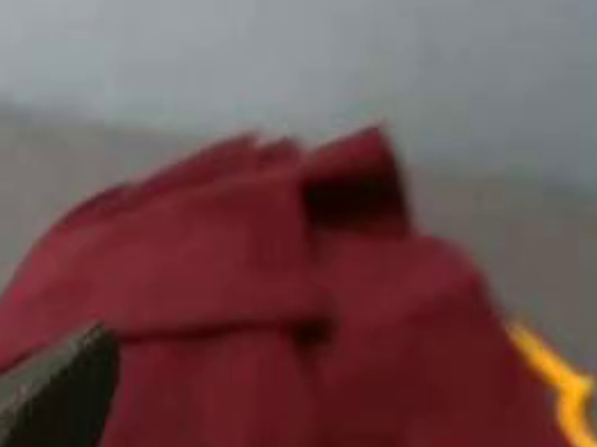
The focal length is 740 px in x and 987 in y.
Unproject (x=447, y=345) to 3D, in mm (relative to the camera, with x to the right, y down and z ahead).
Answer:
(85, 52, 412)

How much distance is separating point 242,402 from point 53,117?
17.79 inches

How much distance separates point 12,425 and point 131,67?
665mm

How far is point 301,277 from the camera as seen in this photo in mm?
426

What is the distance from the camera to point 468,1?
23.22 inches

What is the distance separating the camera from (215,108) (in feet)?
2.342

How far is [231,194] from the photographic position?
0.464m

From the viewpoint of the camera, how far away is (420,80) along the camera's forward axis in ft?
2.060

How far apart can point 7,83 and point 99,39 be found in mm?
127

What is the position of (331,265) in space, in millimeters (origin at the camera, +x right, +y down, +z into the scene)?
(20, 20, 443)

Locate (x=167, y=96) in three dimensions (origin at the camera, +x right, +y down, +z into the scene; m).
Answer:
(-0.123, -0.087, 0.730)

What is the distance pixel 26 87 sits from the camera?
78.9 cm

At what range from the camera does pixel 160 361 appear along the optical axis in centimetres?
38.6

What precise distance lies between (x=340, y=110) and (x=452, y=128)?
0.100 metres

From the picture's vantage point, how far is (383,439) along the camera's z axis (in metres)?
0.391

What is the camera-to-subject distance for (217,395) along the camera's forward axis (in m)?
0.379
